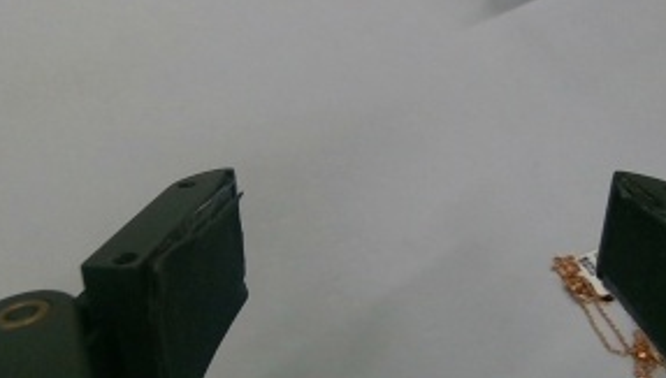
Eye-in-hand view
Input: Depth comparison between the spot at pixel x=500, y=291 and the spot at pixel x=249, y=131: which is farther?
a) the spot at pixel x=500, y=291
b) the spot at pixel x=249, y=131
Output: b
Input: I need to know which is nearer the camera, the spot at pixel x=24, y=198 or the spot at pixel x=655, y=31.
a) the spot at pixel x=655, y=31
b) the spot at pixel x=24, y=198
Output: b
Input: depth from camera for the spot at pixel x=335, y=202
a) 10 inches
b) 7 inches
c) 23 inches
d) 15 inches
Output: b
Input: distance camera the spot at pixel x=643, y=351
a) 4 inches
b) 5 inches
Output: b
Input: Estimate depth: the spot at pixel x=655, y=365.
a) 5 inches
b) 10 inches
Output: a
